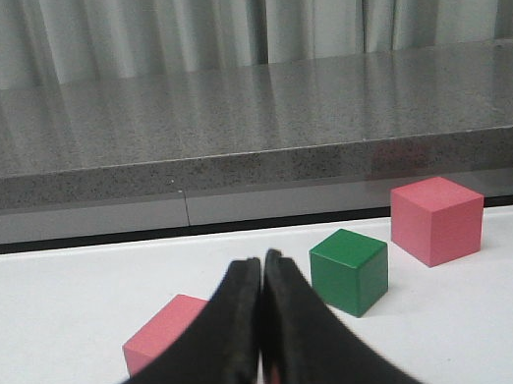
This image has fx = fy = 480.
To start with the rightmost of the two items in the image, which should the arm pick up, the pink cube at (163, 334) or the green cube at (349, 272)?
the green cube
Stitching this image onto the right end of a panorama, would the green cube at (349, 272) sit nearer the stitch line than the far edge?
no
